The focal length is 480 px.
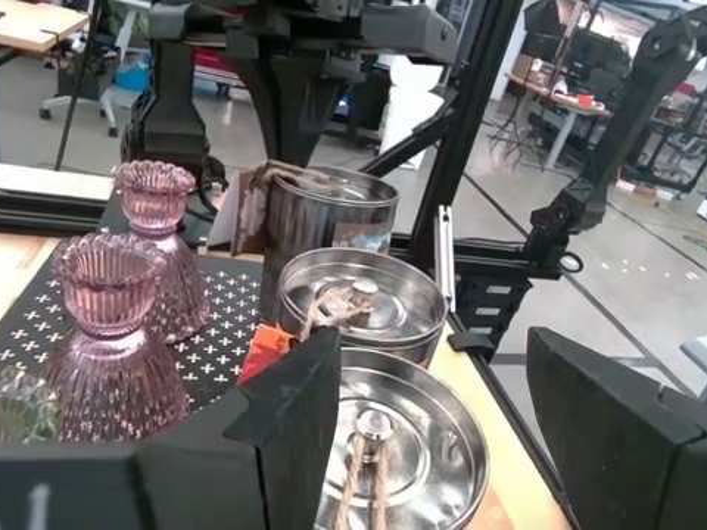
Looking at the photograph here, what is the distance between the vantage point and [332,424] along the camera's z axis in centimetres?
9.5

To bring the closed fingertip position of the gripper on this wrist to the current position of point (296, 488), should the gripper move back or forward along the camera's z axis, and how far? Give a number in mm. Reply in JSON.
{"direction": "back", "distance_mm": 34}

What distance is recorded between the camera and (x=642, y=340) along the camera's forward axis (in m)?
2.300

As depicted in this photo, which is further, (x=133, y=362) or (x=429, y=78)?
(x=429, y=78)

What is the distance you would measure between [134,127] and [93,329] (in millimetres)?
411

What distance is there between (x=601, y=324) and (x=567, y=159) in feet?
9.069

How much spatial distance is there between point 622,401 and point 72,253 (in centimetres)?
19.3

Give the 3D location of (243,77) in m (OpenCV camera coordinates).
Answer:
(-0.064, -0.112, 0.290)

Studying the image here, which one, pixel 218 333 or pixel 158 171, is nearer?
pixel 158 171

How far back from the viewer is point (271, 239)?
11.57 inches

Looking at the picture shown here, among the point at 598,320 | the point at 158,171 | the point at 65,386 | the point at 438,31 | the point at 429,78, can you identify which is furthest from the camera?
the point at 429,78

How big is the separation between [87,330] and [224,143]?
3304 mm

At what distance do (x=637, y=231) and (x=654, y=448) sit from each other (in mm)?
4470

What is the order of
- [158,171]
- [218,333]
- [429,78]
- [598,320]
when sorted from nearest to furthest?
[158,171] < [218,333] < [598,320] < [429,78]

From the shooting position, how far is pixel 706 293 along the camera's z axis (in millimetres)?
3072

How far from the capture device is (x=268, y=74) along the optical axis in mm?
282

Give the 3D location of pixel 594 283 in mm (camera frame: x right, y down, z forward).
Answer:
(1451, 110, 2748)

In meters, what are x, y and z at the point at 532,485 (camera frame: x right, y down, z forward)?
(0.163, 0.201, 0.418)

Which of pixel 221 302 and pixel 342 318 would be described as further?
pixel 221 302

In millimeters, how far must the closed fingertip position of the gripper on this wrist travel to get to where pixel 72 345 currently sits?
168

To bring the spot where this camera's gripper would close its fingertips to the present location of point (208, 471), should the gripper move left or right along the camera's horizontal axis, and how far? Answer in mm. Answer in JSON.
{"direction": "left", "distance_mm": 34}

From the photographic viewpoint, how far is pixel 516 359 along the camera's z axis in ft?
6.334

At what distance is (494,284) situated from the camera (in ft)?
2.524

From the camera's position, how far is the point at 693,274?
3316 mm

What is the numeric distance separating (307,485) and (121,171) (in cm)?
23.4

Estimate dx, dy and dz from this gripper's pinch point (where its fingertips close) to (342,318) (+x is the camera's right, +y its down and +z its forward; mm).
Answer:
(-24, 4, 109)

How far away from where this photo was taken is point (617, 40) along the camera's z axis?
4088 mm
